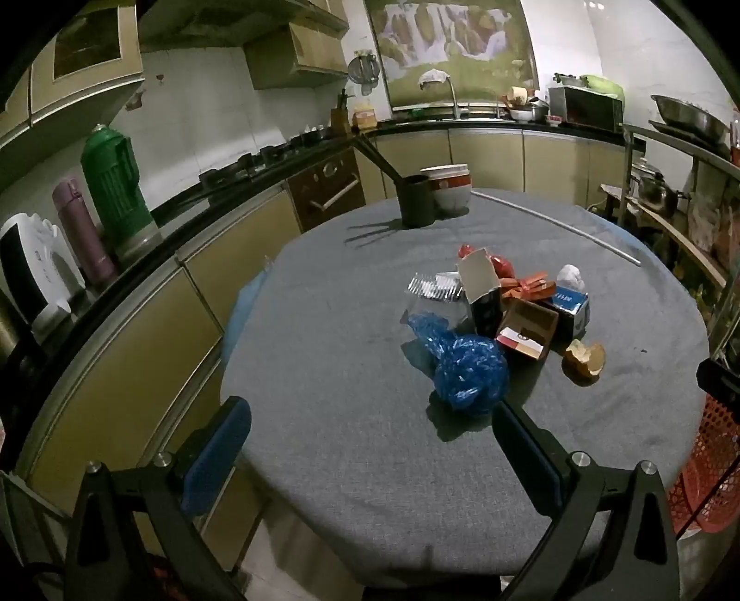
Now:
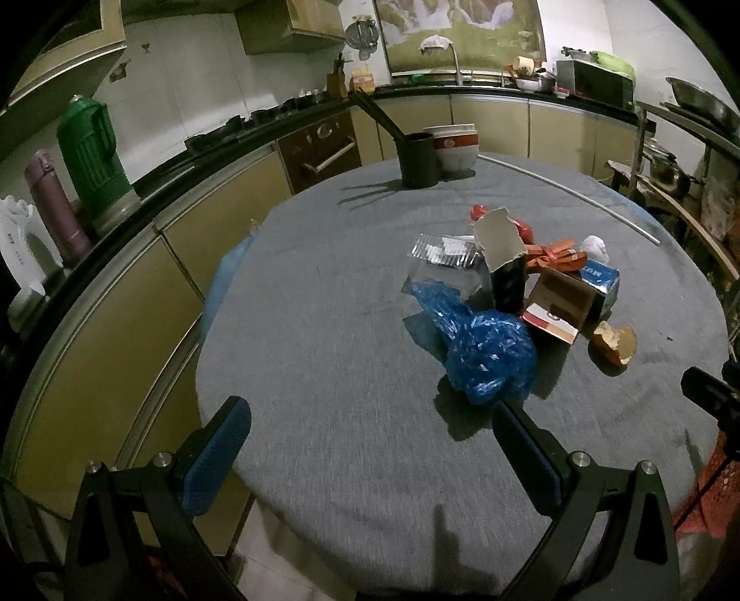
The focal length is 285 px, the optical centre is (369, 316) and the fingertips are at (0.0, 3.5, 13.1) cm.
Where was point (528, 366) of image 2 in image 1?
[499, 378]
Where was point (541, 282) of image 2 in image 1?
[513, 310]
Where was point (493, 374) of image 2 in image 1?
[470, 384]
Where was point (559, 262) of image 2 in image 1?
[531, 292]
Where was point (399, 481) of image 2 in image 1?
[397, 475]
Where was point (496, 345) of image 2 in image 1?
[471, 361]
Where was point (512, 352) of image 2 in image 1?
[485, 366]
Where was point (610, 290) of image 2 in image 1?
[579, 312]
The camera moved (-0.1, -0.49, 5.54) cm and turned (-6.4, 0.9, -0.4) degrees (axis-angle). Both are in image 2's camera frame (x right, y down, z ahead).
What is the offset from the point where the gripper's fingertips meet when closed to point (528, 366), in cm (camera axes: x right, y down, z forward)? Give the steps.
Match in image 1: (499, 378)
Lens distortion: too large to triangulate
Estimated depth ≈ 17.2 cm
Right of the camera ≈ 11.0 cm
Down from the camera ≈ 3.4 cm
From the fingertips = (right, down, depth) − fingertips = (11.0, 3.4, 17.2) − (0.0, 3.5, 13.1) = (11.0, -0.1, 4.1) cm
Is that point where the fingertips would close? no
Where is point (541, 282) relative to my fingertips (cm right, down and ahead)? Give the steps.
Match in image 1: (513, 310)
Lens distortion: too large to triangulate
Estimated depth ≈ 20.2 cm
Right of the camera ≈ 14.2 cm
Down from the camera ≈ -2.9 cm
From the fingertips = (right, down, depth) − fingertips = (14.2, -2.9, 20.2) − (0.0, 3.5, 13.1) = (14.2, -6.4, 7.1) cm
Is that point where the fingertips would close? no
